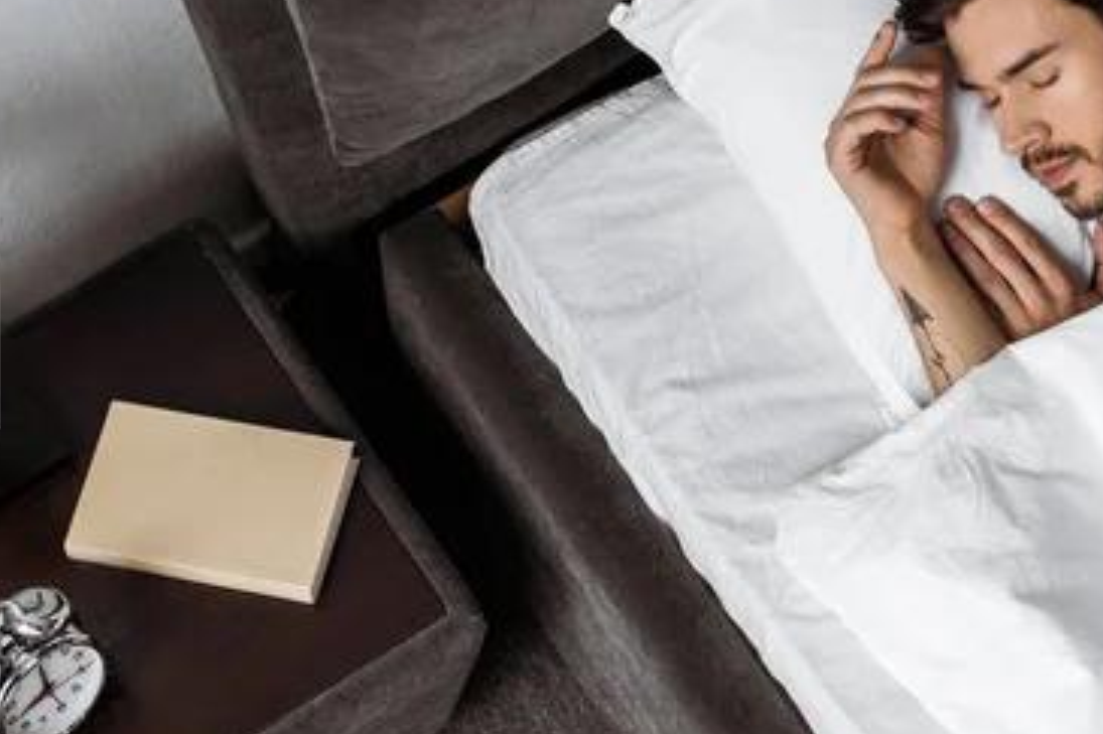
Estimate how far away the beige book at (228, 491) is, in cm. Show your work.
Opposite edges: (84, 476), (341, 525)
True size: about 19.8 cm
Size in the image = sqrt((341 - 84)^2 + (525 - 476)^2) = 262 px
Focal length: about 1800 px
Distance = focal length * true size / size in the image = 1800 * 19.8 / 262 = 136.0 cm
